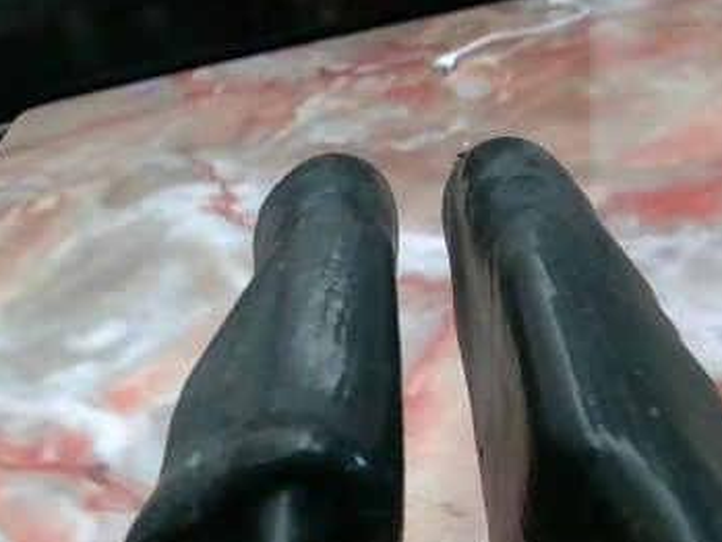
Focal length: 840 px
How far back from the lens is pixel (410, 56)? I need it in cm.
76.7
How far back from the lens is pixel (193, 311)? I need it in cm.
41.7
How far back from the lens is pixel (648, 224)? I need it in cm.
40.6
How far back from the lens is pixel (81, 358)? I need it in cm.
39.7
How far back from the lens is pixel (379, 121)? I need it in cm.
62.1
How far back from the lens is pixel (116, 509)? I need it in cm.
30.0
